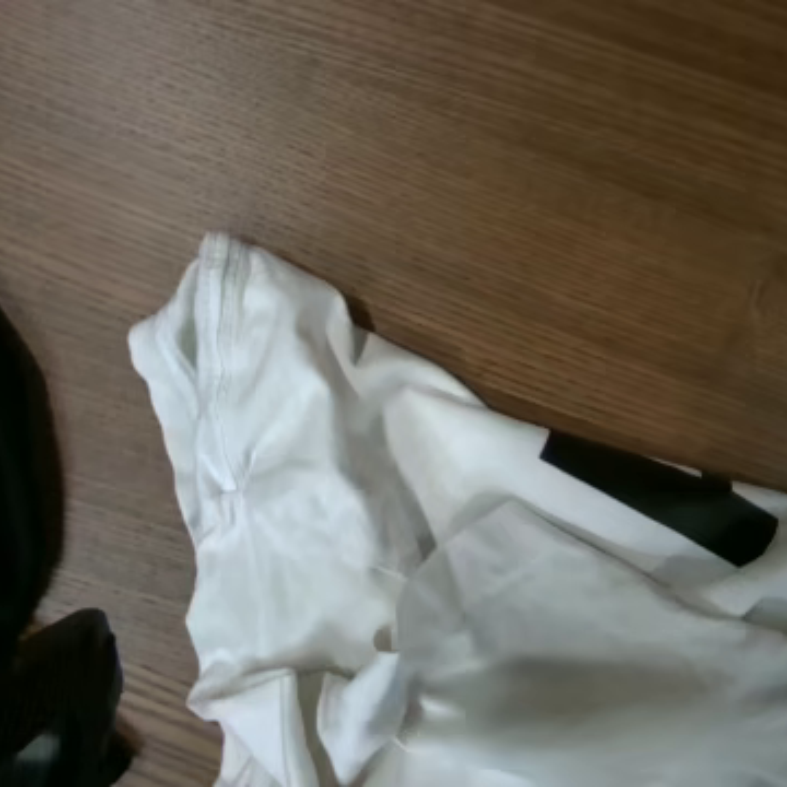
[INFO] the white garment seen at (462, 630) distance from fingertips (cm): 16.2
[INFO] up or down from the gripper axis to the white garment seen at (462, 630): down
